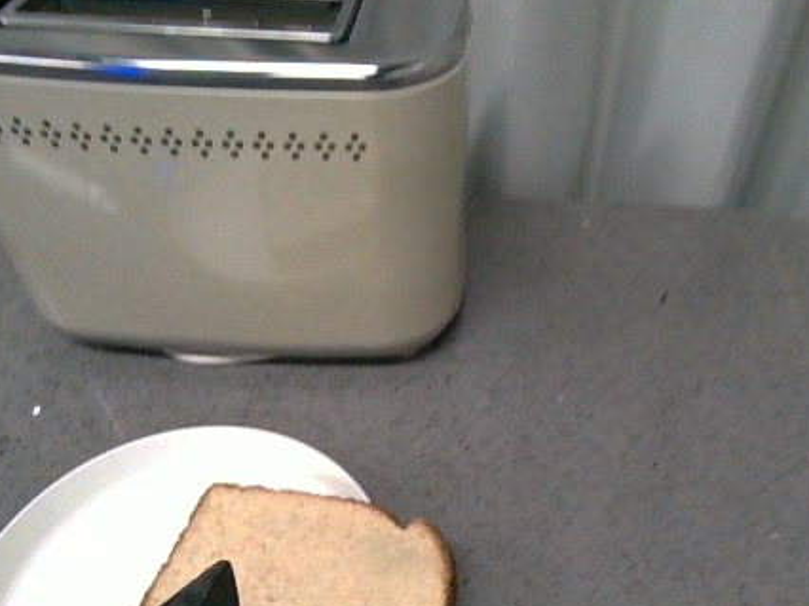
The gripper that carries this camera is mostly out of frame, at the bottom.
[request] Which of the bread at column 310, row 605 and the white plate at column 56, row 578 is closer to the fingertips of the robot arm?
[reply] That's the bread.
[request] How far left or right of the fingertips is the toaster at column 207, row 215 (millimeters)?
[reply] Approximately 135 mm left.
